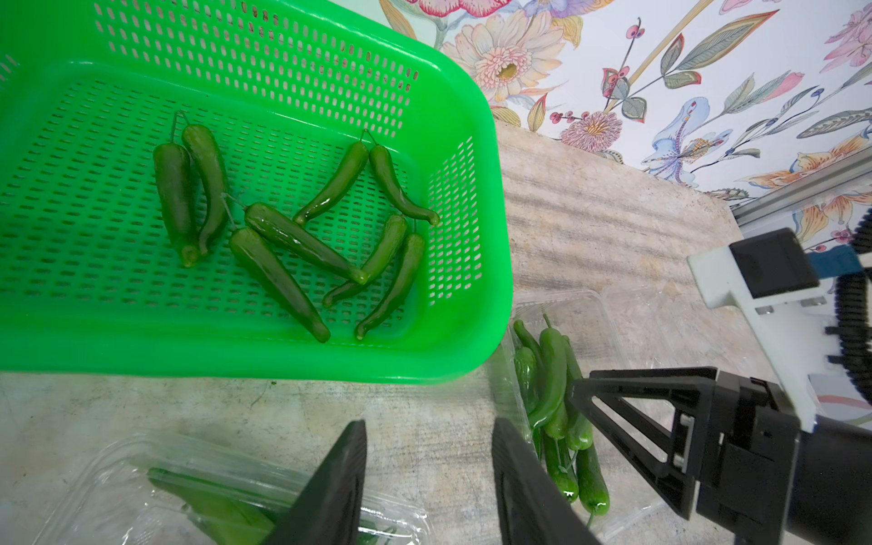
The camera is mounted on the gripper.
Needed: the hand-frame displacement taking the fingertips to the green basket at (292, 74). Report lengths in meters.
0.122 m left / 0.107 m up / 0.247 m forward
